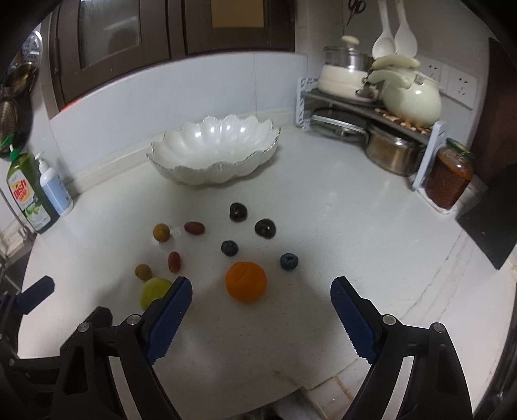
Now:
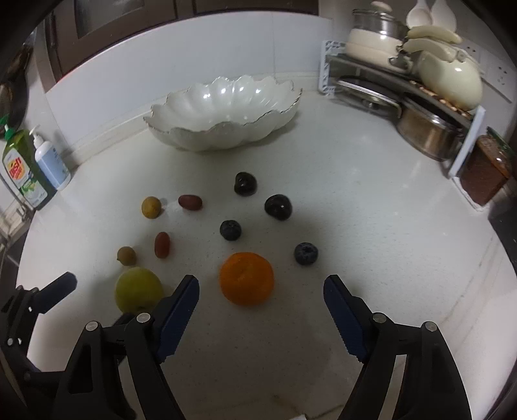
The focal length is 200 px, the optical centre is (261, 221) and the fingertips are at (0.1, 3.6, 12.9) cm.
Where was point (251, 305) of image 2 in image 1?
[250, 302]
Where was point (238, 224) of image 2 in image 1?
[235, 243]
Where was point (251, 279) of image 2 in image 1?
[249, 281]
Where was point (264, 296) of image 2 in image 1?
[259, 294]
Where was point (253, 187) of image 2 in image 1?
[245, 214]
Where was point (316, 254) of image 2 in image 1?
[297, 261]
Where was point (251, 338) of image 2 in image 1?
[252, 327]
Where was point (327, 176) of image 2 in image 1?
[304, 201]
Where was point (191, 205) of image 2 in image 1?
[196, 230]
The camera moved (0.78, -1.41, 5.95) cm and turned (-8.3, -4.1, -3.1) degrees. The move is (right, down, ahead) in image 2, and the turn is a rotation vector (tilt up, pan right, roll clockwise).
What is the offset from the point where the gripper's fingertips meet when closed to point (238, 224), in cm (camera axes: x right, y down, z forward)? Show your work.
In image 1: (235, 243)
Lens distortion: small
Without the rotation = (235, 243) rotated by (8.3, 4.1, 3.1) degrees = (249, 213)
Disparity in x = 249 - 238 = 11 px
Pixels from centre = 249 - 261 = -12 px
Depth = (focal length * move right - pixels from centre * move ahead) / disparity = (200 * 0.78 - (-12) * 5.95) / 11 = (156 - (-71.4)) / 11 = 227.4 / 11 = 20.7 cm
Right of the camera = (x - centre x) * depth / focal length = (238 - 261) * 20.7 / 200 = -2.4 cm
Down from the camera = (y - centre y) * depth / focal length = (224 - 221) * 20.7 / 200 = 0.3 cm
Offset = (right, down, depth) - fingertips = (-2.4, 0.3, 20.7) - (0.1, 3.6, 12.9) = (-2.5, -3.3, 7.8) cm
Between the fingers? no
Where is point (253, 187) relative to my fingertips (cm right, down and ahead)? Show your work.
In image 1: (245, 214)
Lens distortion: small
Without the rotation = (245, 214) rotated by (8.3, 4.1, 3.1) degrees = (260, 184)
Disparity in x = 260 - 253 = 7 px, too small to triangulate
Estimated depth: about 22.7 cm
Right of the camera = (x - centre x) * depth / focal length = (253 - 261) * 22.7 / 200 = -0.9 cm
Down from the camera = (y - centre y) * depth / focal length = (187 - 221) * 22.7 / 200 = -3.9 cm
Offset = (right, down, depth) - fingertips = (-0.9, -3.9, 22.7) - (0.1, 3.6, 12.9) = (-1.0, -7.5, 9.8) cm
Between the fingers? no
